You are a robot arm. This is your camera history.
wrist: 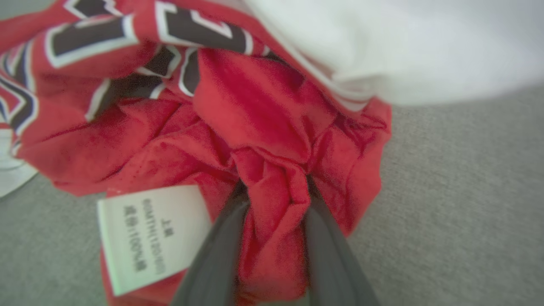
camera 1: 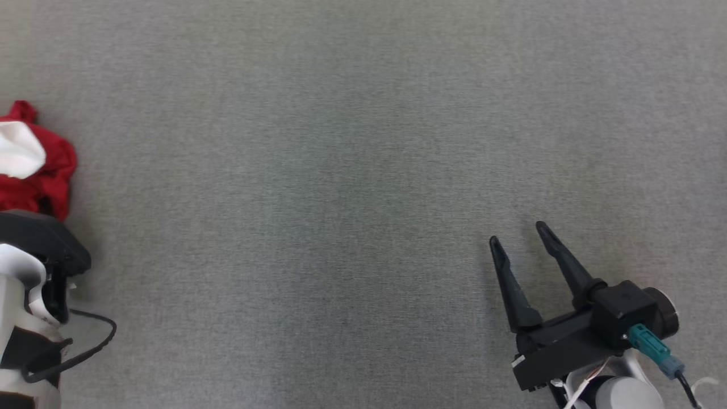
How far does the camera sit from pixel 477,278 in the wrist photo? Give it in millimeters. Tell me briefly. 72 mm.
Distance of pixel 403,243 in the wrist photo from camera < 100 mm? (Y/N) Y
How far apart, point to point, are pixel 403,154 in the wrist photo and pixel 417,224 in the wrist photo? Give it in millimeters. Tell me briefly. Approximately 29 mm.
